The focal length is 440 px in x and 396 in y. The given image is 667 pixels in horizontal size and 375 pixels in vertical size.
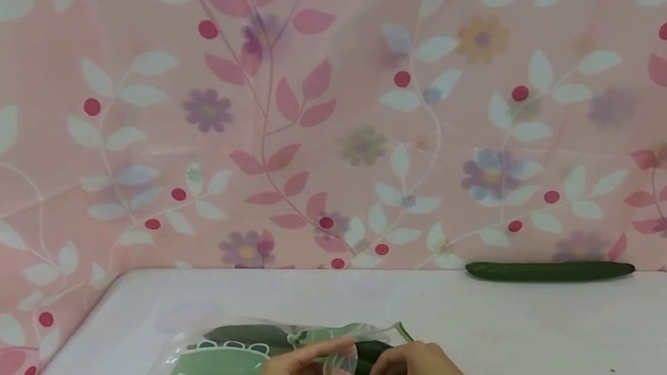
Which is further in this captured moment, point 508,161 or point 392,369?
point 508,161

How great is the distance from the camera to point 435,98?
0.645 metres

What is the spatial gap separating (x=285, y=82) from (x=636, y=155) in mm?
544

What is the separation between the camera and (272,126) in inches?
25.42

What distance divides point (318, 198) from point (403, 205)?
5.56 inches

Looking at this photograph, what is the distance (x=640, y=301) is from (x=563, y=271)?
0.131 meters

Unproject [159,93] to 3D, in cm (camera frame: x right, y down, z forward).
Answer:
(-23.9, -14.2, 66.3)

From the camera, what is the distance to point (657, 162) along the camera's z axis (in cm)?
65.4

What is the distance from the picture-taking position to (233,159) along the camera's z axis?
69.7 centimetres

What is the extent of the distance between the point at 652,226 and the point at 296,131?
0.622m

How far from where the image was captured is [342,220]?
75.0cm

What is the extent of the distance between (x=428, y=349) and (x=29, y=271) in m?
0.481

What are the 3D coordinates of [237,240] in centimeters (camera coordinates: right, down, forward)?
(-16.5, 10.3, 77.5)

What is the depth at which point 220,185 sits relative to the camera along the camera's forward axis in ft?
2.358

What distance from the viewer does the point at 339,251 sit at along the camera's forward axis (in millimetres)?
773

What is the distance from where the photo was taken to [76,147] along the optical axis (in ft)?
2.037

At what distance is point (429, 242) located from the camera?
0.745 meters

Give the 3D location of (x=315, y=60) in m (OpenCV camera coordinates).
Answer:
(-0.021, -0.179, 0.597)

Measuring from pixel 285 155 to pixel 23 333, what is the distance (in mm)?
432

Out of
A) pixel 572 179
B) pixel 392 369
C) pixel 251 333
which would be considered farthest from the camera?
pixel 572 179

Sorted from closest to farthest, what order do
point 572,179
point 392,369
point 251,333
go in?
point 392,369 < point 251,333 < point 572,179

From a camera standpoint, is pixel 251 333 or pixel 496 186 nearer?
pixel 251 333

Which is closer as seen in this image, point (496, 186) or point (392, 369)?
point (392, 369)
